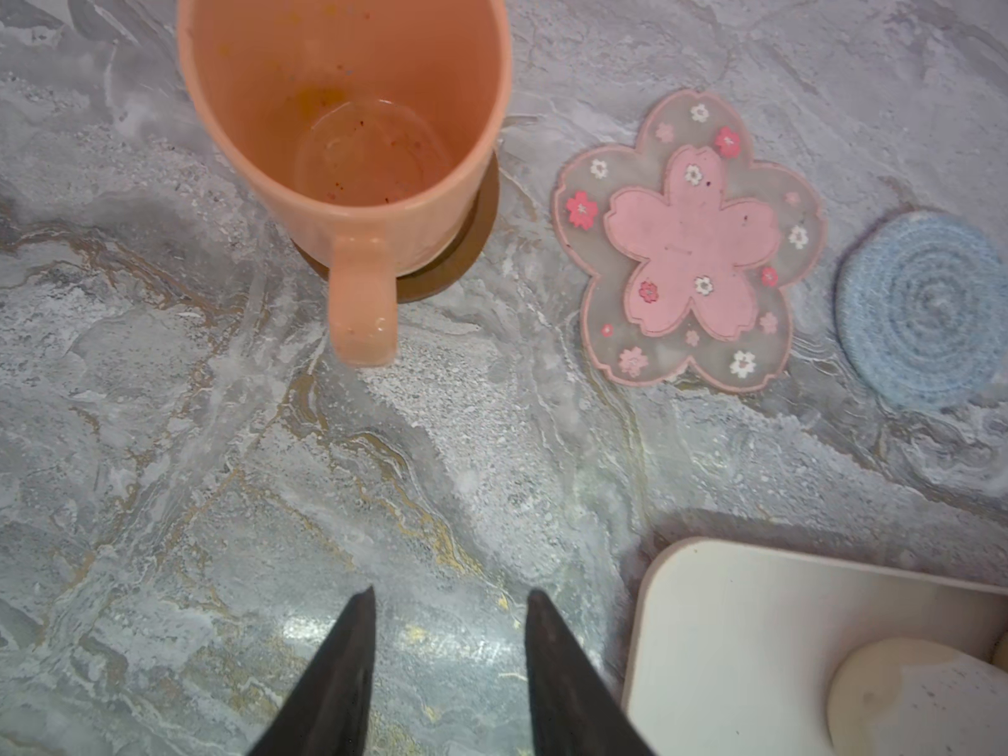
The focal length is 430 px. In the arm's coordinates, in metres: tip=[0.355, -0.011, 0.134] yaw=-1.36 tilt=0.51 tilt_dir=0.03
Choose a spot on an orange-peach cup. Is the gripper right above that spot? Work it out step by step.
Orange-peach cup: at (349, 118)
Spot straight below the gripper: (422, 486)
Error right in the image: about -0.034 m
Error up in the image: about 0.166 m
Image right, in the arm's axes = (cos(yaw), sin(yaw)) = (cos(-1.36), sin(-1.36)) = (0.209, -0.978)
Image up, in the arm's axes = (-sin(yaw), cos(yaw)) = (0.978, 0.209)
Move = error right * image right + error up * image up = -0.034 * (0.209, -0.978) + 0.166 * (0.978, 0.209) = (0.155, 0.068) m
Target = tip + move = (0.355, -0.011) + (0.155, 0.068) = (0.510, 0.057) m
Distance to move = sqrt(0.155^2 + 0.068^2) = 0.169 m
Lined up (within 0.02 m)? 0.169 >= 0.02, so no
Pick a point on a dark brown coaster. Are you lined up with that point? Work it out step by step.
Dark brown coaster: at (459, 262)
Spot straight below the gripper: (422, 486)
Error right in the image: about 0.018 m
Error up in the image: about 0.105 m
Image right, in the arm's axes = (cos(yaw), sin(yaw)) = (cos(-1.36), sin(-1.36)) = (0.209, -0.978)
Image up, in the arm's axes = (-sin(yaw), cos(yaw)) = (0.978, 0.209)
Move = error right * image right + error up * image up = 0.018 * (0.209, -0.978) + 0.105 * (0.978, 0.209) = (0.106, 0.004) m
Target = tip + move = (0.355, -0.011) + (0.106, 0.004) = (0.461, -0.007) m
Distance to move = sqrt(0.106^2 + 0.004^2) = 0.106 m
Lined up (within 0.02 m)? 0.106 >= 0.02, so no
